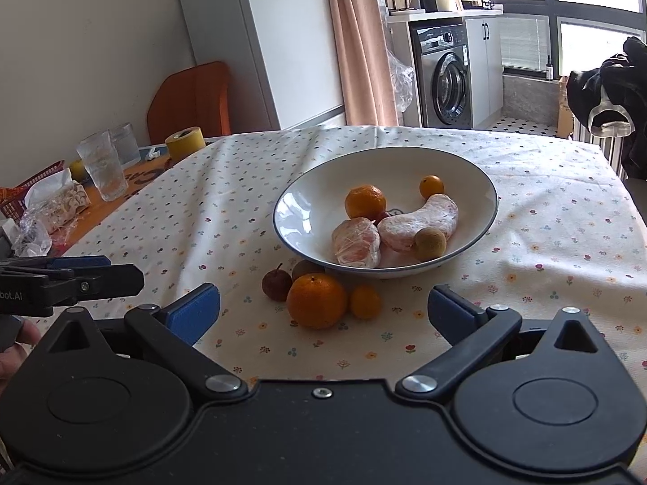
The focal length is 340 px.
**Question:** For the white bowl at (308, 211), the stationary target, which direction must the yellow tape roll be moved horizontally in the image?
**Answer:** right

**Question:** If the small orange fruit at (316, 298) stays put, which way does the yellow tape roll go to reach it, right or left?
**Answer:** right

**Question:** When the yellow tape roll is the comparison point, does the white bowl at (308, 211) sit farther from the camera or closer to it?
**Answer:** closer

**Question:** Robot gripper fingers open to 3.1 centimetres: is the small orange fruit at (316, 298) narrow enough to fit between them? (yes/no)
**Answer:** no

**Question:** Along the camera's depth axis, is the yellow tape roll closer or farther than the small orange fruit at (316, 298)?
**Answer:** farther

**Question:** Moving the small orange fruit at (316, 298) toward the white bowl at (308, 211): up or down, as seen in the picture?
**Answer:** up

